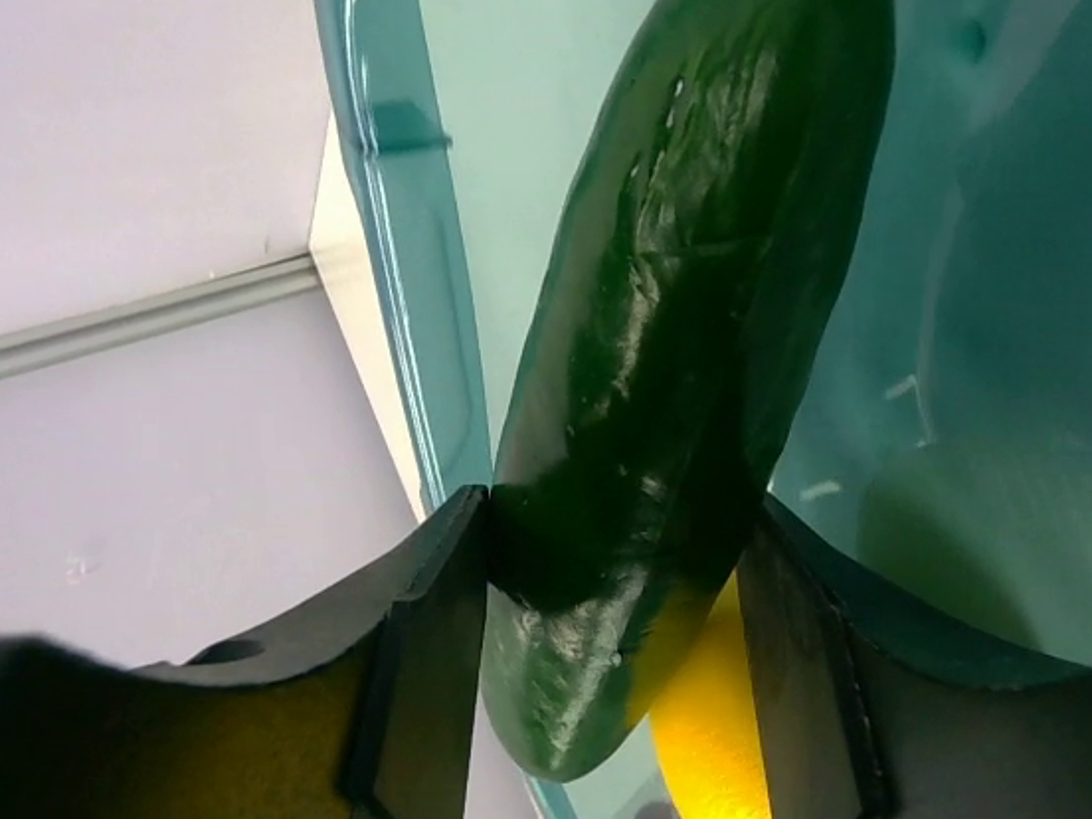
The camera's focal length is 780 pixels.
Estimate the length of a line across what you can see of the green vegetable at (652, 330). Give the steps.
Physical span ≈ 3.9 cm
Opposite edges: (540, 293), (805, 381)
Apparent span = √((805 − 540)² + (381 − 293)²) = 279 px
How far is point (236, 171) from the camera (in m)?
0.531
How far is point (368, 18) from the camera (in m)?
0.120
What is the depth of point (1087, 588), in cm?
13.9
